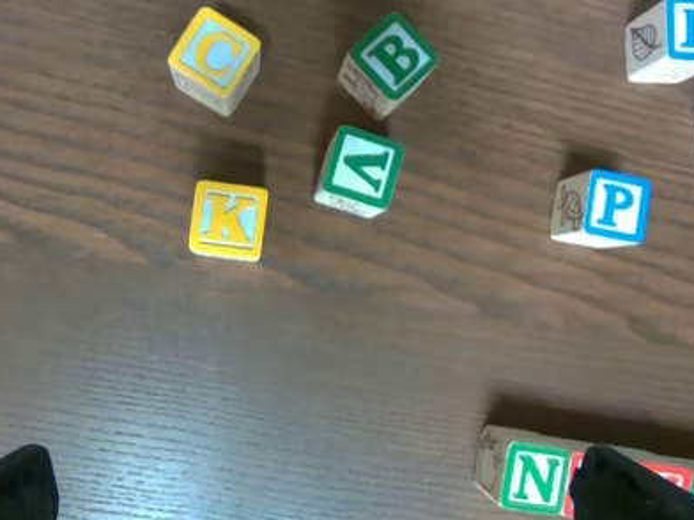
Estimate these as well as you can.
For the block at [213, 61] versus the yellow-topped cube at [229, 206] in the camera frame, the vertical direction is up.
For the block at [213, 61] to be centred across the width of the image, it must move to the right.
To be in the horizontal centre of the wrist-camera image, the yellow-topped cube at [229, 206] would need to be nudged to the right.
